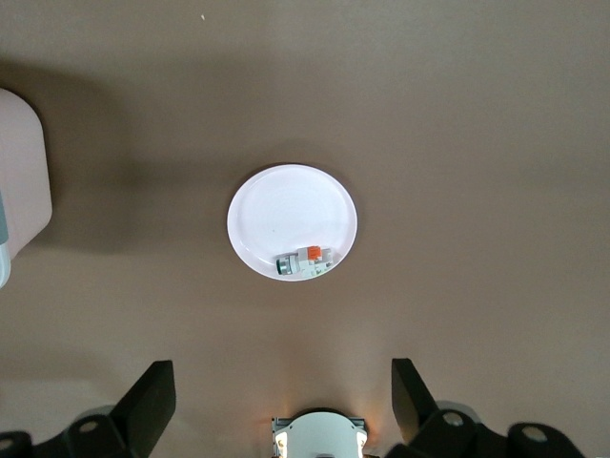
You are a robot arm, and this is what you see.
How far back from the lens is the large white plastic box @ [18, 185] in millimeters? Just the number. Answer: 425
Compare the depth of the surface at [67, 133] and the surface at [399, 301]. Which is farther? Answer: surface at [399, 301]
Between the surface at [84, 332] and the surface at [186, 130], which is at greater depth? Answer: surface at [84, 332]
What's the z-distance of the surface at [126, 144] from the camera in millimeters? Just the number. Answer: 488
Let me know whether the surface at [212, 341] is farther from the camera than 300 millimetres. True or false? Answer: true
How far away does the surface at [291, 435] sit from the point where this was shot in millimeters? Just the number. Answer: 717
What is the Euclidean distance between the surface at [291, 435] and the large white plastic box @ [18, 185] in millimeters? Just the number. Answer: 619
